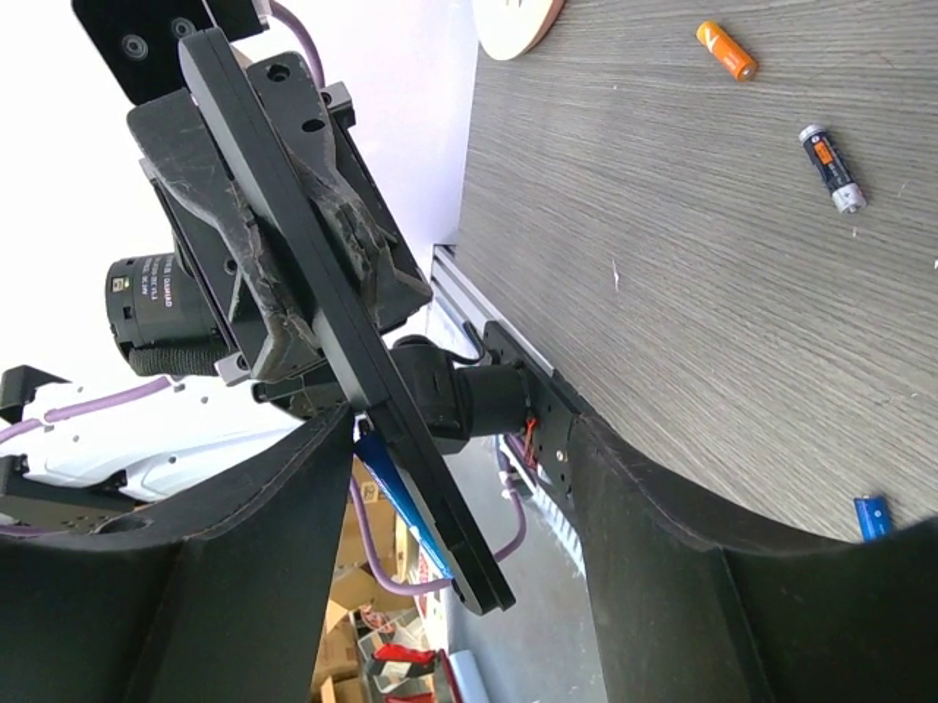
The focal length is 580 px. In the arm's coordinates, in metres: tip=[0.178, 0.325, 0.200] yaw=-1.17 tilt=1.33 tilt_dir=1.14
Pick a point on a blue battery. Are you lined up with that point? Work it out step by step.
Blue battery: pixel (874, 519)
Going straight down, the gripper lands at: (460, 420)
Offset right in the image ≈ -0.014 m (measured in the arm's xy plane; from this camera angle, the point appears right of the landing spot)
Offset up in the image ≈ -0.053 m
Image right, in the arm's axes = (cos(yaw), sin(yaw)) = (cos(-1.17), sin(-1.17)) = (0.390, -0.921)
Image up, in the arm's axes = (-sin(yaw), cos(yaw)) = (0.921, 0.390)
Move = offset right × image right + offset up × image up = -0.014 × (0.390, -0.921) + (-0.053) × (0.921, 0.390) = (-0.054, -0.008) m
Goal = tip + move = (0.178, 0.325) + (-0.054, -0.008) = (0.124, 0.317) m
Distance to move = √((-0.054)² + (-0.008)²) = 0.055 m
Lined up (within 0.02 m)? 0.055 ≥ 0.02, so no
